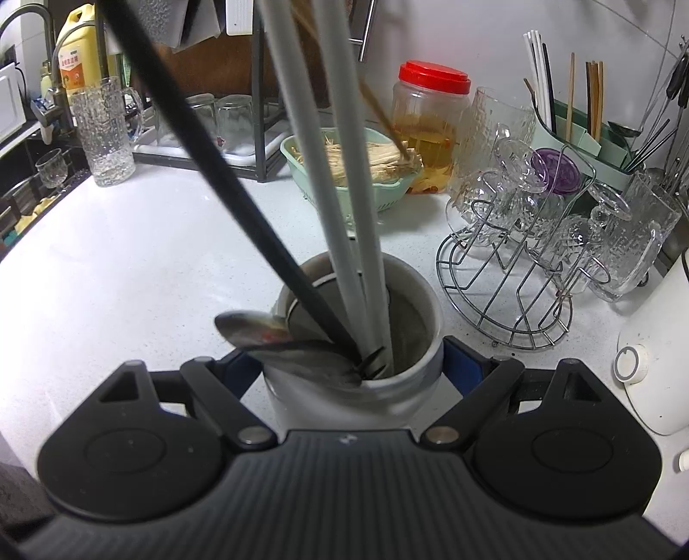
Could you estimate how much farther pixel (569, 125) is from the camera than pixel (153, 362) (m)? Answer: 0.095 meters.
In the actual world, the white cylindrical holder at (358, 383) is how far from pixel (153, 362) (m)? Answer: 0.205 meters.
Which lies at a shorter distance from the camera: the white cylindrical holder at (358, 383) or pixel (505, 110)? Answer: The white cylindrical holder at (358, 383).
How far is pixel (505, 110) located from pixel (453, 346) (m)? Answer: 0.318 meters.
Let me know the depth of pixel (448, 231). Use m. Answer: 0.364 meters.
